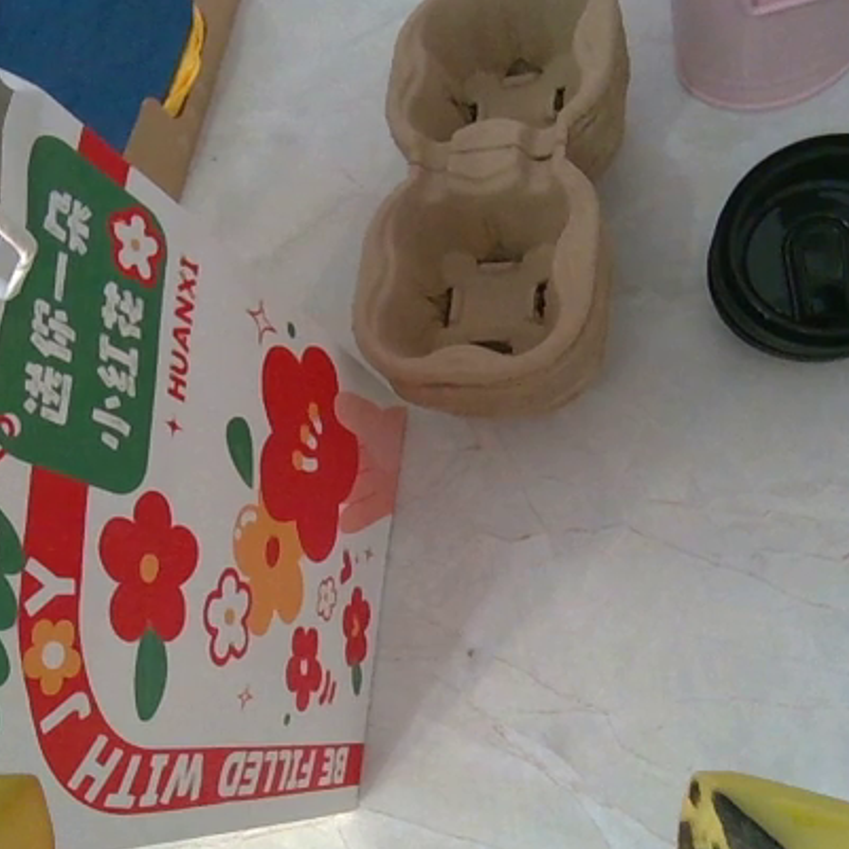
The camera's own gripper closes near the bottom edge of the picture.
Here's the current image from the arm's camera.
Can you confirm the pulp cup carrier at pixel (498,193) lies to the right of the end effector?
yes
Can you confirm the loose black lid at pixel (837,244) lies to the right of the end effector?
yes
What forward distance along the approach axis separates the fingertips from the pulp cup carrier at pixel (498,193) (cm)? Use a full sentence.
In the pointing direction, the distance still to close between the jaws and the pulp cup carrier at pixel (498,193) is 32.3 cm.
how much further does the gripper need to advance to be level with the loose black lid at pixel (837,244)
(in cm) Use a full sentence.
Along where the gripper points, the separation between its tips and the loose black lid at pixel (837,244) is 30.1 cm.
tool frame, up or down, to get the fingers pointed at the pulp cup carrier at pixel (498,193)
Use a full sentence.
In the gripper's frame, the vertical direction toward the pulp cup carrier at pixel (498,193) is up.
